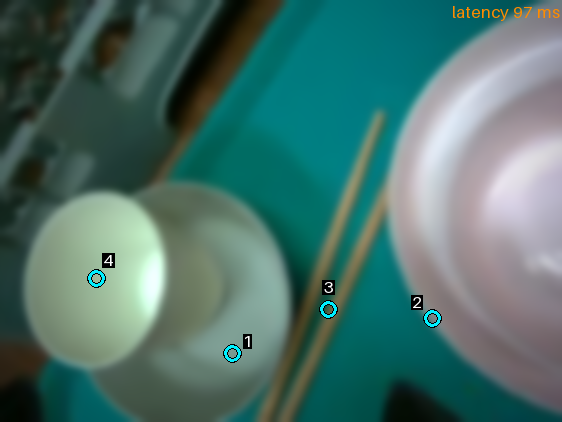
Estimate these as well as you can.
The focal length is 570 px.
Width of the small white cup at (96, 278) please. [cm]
8.4 cm

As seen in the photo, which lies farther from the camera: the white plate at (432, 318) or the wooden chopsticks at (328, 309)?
the wooden chopsticks

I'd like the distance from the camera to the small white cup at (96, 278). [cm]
25.2 cm

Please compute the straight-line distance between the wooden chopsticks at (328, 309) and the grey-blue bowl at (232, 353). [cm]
5.7 cm

